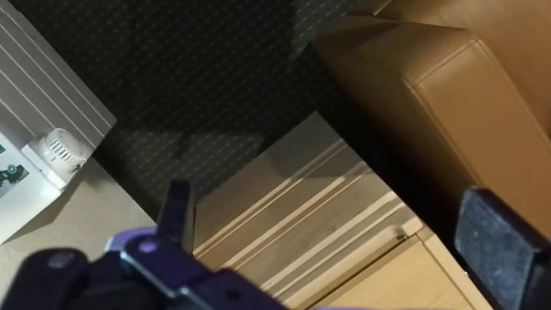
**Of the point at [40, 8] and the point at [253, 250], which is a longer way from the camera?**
point at [40, 8]

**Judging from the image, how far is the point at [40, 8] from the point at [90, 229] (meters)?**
0.591

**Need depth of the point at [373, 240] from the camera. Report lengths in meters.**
0.674

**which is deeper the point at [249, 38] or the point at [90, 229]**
point at [249, 38]

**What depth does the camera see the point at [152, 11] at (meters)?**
1.219

